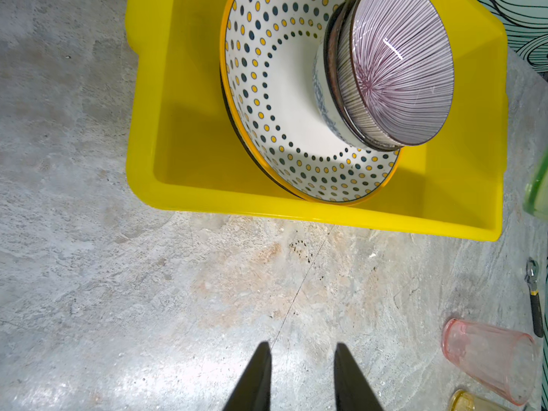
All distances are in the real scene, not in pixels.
Straight-line distance, point (519,270) to point (537,239): 11 centimeters.
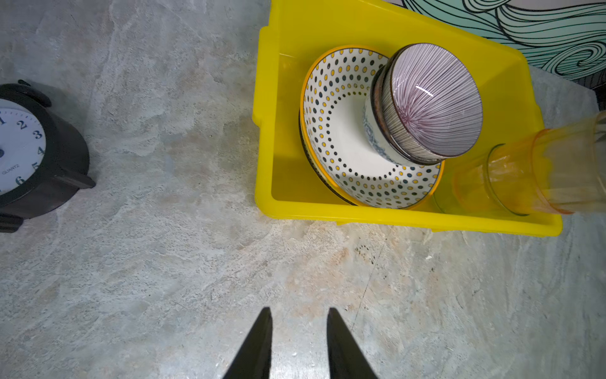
Straight-line distance, point (352,20) to point (59,88): 34 centimeters.
